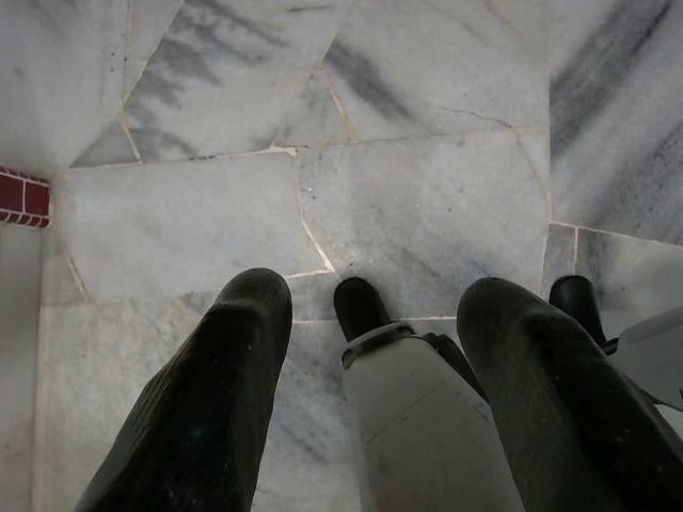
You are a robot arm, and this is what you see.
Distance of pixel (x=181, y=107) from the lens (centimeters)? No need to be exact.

68 cm.

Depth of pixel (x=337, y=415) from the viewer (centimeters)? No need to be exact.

66 cm.

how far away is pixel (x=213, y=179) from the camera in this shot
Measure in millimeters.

674 mm.

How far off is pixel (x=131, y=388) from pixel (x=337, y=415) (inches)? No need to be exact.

13 in.

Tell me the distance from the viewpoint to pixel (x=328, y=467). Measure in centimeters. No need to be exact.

66 cm.

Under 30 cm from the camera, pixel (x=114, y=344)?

Nope.

